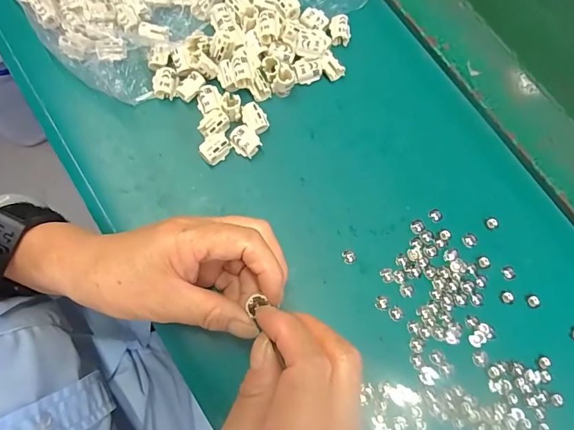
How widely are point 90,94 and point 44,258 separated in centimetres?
14.5

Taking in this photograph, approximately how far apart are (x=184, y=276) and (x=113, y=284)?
0.131 ft

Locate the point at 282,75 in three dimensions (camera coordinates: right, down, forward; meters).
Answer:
(-0.004, -0.108, 0.314)

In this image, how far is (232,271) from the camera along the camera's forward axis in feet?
0.857

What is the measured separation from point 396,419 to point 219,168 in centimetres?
21.5

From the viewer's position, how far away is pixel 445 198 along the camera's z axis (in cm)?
32.3

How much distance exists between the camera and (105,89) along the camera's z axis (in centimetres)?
31.4

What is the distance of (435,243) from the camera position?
1.030 ft

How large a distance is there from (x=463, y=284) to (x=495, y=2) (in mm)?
255

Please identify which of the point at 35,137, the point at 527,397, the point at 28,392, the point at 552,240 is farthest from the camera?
the point at 35,137

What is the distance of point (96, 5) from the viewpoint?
305 millimetres

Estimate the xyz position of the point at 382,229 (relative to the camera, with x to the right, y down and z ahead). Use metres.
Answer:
(0.070, 0.011, 0.310)

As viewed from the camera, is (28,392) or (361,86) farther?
(361,86)

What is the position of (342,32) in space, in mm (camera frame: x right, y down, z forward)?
(45, -150, 340)

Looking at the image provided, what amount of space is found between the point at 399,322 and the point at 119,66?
0.289 m

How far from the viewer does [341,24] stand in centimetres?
33.9

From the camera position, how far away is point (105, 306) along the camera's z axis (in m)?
0.226

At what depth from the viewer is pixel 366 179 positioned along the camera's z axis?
1.048 feet

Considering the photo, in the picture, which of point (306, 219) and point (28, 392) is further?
point (306, 219)

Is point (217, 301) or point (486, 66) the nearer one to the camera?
point (217, 301)

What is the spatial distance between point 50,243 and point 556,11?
0.451m

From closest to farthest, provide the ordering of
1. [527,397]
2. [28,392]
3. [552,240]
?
[28,392], [527,397], [552,240]

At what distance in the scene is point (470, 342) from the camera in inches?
11.72
